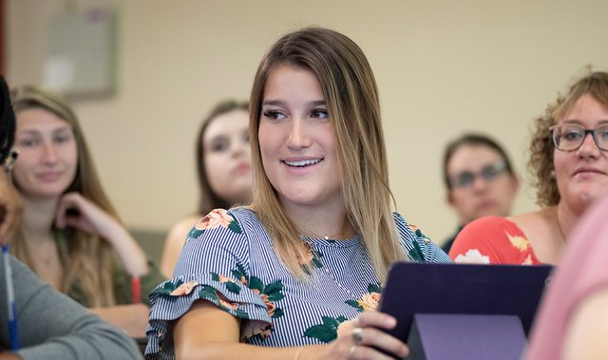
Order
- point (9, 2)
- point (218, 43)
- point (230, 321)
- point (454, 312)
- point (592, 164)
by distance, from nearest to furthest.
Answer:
point (454, 312) → point (230, 321) → point (592, 164) → point (218, 43) → point (9, 2)

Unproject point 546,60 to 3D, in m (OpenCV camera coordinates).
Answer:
(1.07, -0.53, 7.21)

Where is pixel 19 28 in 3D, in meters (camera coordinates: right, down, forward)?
(-2.05, -1.09, 11.75)

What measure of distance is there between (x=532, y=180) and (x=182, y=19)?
213 inches

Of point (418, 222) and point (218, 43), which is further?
point (218, 43)

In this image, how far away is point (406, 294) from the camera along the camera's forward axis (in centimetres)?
239

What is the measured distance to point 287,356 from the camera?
9.20ft

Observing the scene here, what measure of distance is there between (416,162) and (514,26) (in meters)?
1.00

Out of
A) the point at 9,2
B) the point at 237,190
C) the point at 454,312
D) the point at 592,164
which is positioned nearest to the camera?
the point at 454,312

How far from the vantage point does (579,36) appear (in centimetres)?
705

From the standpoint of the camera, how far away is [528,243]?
172 inches

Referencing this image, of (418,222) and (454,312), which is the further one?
(418,222)

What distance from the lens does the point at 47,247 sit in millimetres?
5690

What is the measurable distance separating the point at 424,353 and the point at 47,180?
357 centimetres

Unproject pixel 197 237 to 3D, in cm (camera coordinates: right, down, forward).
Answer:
(-21, 11, 319)

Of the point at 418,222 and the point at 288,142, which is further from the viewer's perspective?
the point at 418,222

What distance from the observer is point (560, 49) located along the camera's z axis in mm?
7149

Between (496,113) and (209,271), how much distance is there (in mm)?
4608

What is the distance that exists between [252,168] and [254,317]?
62 centimetres

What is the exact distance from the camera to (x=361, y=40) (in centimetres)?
823

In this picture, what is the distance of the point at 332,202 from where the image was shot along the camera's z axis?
356 cm

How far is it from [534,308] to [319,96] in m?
0.94

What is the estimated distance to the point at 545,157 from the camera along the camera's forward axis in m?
4.74
